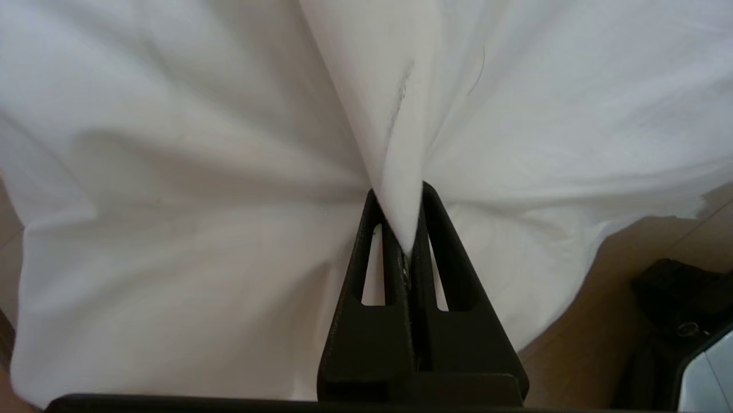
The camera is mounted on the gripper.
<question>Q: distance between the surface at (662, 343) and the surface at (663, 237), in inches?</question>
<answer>about 8.2 inches</answer>
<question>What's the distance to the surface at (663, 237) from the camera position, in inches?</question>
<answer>about 21.4 inches</answer>
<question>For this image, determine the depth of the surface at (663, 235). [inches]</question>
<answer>about 21.4 inches</answer>
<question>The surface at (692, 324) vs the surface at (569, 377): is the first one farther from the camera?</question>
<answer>no</answer>
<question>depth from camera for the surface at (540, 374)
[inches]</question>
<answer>about 24.4 inches</answer>
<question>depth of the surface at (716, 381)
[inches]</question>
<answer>about 14.7 inches</answer>
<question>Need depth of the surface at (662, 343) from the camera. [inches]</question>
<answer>about 15.9 inches</answer>
